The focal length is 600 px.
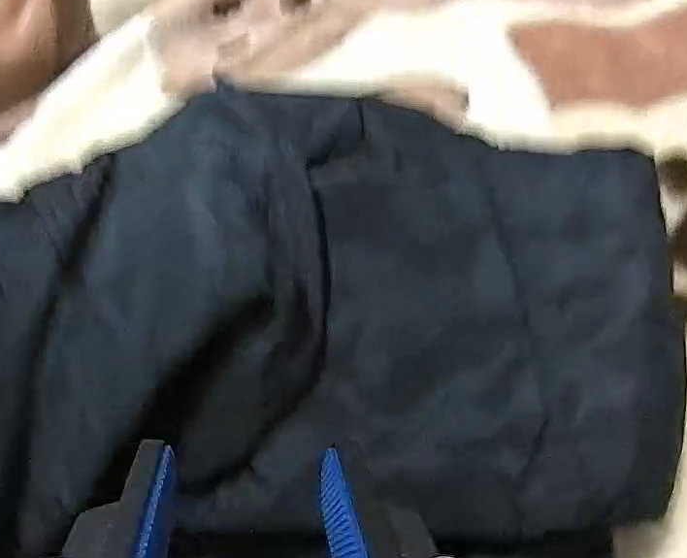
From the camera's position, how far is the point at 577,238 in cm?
23.1

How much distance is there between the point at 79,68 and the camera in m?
0.53

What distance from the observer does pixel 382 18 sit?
0.46m

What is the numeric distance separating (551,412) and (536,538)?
0.04 meters

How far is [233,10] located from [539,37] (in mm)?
314

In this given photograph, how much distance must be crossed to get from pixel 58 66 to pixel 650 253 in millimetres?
598

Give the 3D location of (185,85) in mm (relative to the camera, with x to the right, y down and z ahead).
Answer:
(-136, -174, 500)

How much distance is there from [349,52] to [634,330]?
32.5 cm

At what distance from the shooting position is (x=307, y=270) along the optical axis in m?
0.21

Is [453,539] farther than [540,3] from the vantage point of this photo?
No

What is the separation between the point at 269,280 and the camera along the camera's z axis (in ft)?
0.64

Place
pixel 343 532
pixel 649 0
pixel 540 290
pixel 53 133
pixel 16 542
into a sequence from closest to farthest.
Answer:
pixel 343 532 → pixel 16 542 → pixel 540 290 → pixel 649 0 → pixel 53 133

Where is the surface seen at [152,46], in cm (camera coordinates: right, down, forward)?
(-18.1, -23.4, 53.7)

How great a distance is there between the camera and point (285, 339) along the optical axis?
0.19 meters

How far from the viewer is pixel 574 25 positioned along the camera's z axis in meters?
0.38

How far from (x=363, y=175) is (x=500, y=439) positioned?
0.376 feet

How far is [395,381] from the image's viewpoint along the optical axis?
0.20m

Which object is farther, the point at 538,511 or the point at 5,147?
the point at 5,147

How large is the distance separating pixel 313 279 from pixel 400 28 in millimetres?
314

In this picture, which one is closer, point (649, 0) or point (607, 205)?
point (607, 205)

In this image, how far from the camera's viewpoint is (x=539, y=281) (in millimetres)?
224

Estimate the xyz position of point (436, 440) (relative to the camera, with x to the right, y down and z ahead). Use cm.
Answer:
(3.1, 5.1, 18.7)

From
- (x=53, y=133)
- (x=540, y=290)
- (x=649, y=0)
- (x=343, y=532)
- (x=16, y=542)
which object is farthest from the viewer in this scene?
(x=53, y=133)
